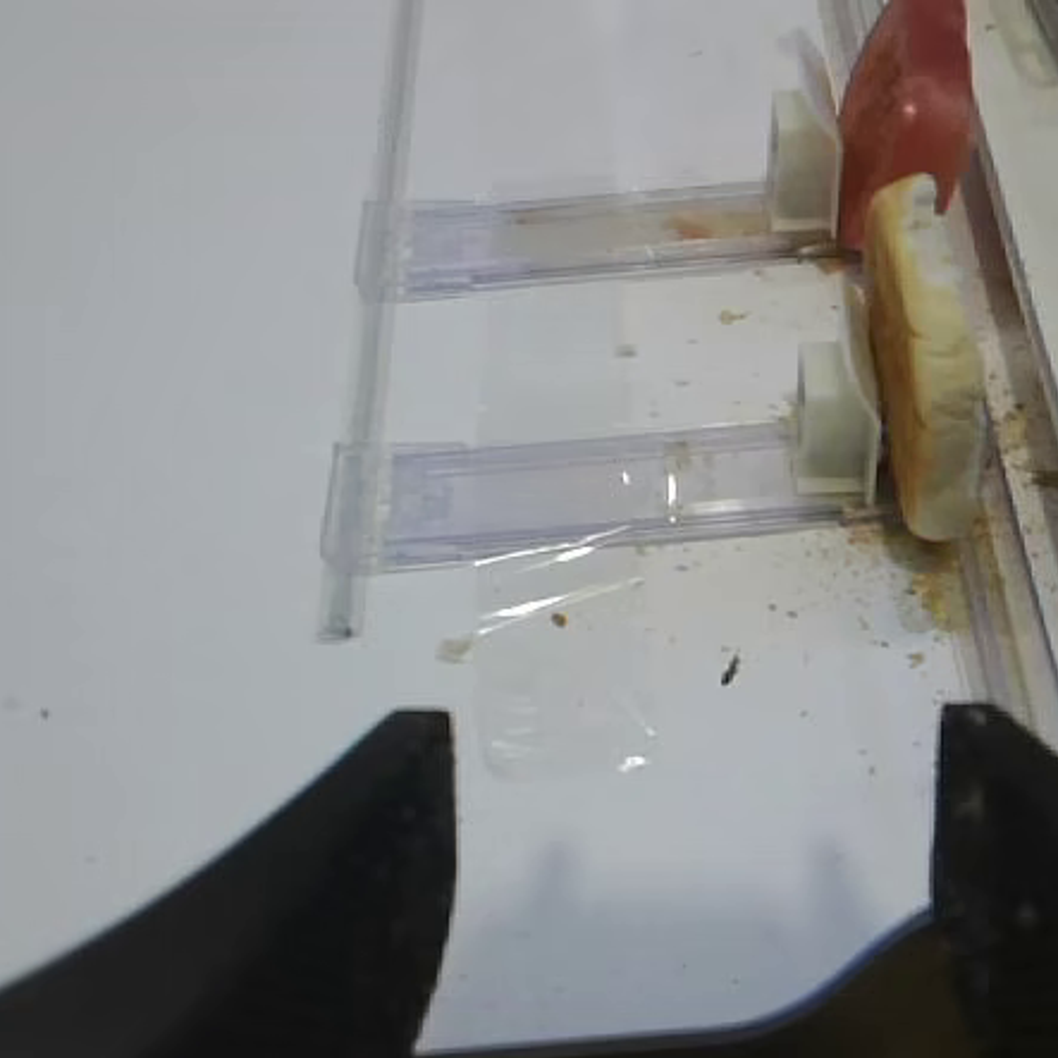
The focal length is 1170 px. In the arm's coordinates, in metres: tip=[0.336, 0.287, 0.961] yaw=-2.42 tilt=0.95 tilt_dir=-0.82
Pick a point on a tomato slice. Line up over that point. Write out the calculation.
Tomato slice: pixel (908, 106)
Where the gripper would land: (717, 1045)
Offset right in the image ≈ 0.058 m
Offset up in the image ≈ 0.228 m
Image right, in the arm's axes = (cos(yaw), sin(yaw)) = (cos(-2.42), sin(-2.42)) = (-0.751, -0.661)
Image up, in the arm's axes = (-sin(yaw), cos(yaw)) = (0.661, -0.751)
Move = offset right × image right + offset up × image up = 0.058 × (-0.751, -0.661) + 0.228 × (0.661, -0.751) = (0.107, -0.210) m
Target = tip + move = (0.336, 0.287) + (0.107, -0.210) = (0.443, 0.077) m
Distance to move = √(0.107² + (-0.210)²) = 0.236 m
Lined up before moving (within 0.02 m)? 0.236 ≥ 0.02, so no
